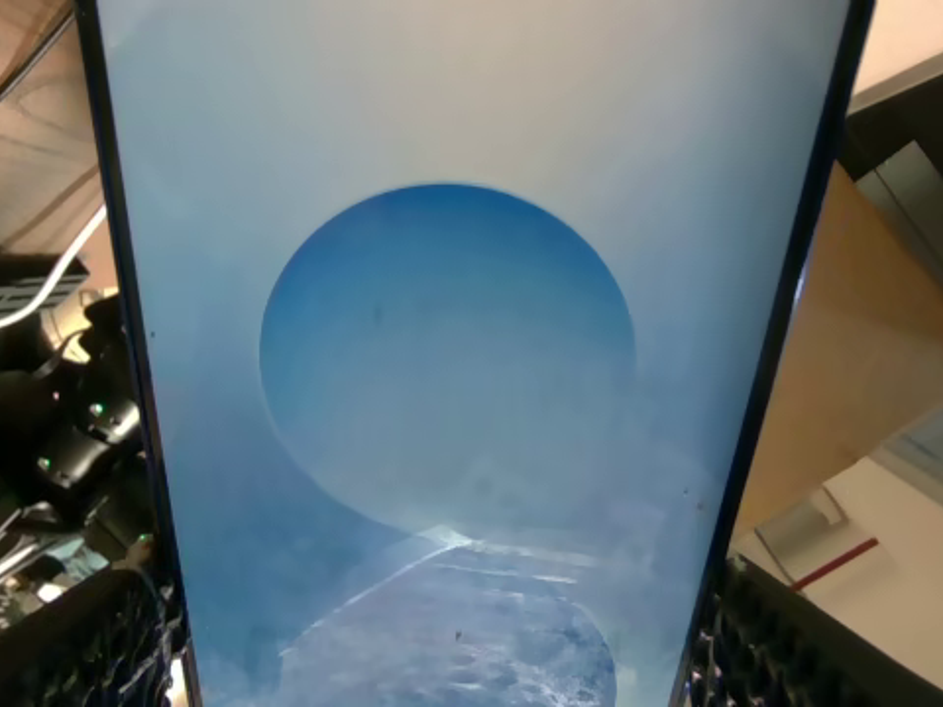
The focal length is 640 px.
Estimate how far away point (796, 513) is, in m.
3.412
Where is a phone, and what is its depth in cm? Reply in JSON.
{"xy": [464, 199], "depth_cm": 7.3}
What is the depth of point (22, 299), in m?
0.561
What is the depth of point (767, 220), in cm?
7.4
